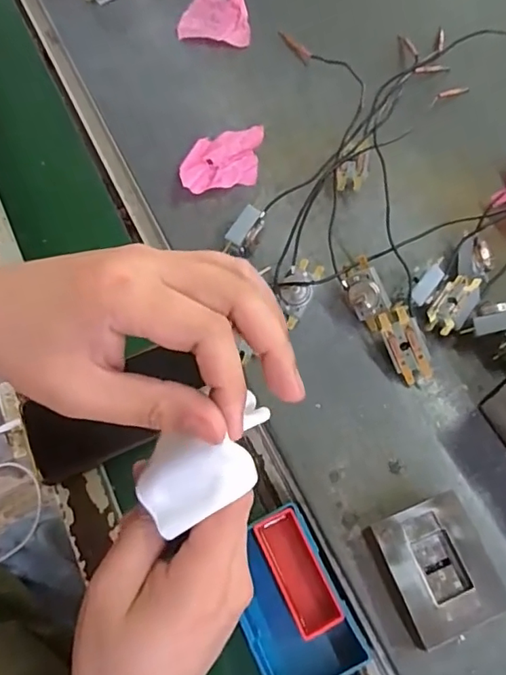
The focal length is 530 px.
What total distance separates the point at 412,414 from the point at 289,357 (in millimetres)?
235

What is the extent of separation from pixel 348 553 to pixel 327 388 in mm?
123

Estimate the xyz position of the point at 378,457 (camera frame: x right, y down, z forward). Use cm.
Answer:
(9.5, 9.2, 40.1)

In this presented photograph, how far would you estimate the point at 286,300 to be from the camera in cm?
43.7

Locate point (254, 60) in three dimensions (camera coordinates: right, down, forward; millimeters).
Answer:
(2, -297, 574)

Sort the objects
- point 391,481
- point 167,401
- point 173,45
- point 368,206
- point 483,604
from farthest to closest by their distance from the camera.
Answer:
point 173,45 > point 368,206 > point 391,481 > point 483,604 > point 167,401

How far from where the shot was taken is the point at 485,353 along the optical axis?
0.438 metres

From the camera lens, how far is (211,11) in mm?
599

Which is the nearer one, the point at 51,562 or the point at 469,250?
the point at 469,250

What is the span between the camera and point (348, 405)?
0.418 metres

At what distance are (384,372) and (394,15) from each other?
0.517 meters

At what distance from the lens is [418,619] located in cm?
33.1

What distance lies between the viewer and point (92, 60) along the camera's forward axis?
58.8 cm

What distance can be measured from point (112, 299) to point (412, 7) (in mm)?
688

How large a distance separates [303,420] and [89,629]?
8.88 inches

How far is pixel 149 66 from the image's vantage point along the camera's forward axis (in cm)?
58.1

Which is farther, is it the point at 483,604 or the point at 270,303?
the point at 483,604

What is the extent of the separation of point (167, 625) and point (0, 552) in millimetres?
394

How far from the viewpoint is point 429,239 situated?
47.5 cm

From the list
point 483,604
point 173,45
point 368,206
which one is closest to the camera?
point 483,604

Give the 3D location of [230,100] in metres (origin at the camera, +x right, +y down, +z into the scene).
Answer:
(-0.022, -0.244, 0.553)

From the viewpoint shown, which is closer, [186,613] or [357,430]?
[186,613]

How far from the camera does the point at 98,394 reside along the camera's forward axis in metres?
0.209
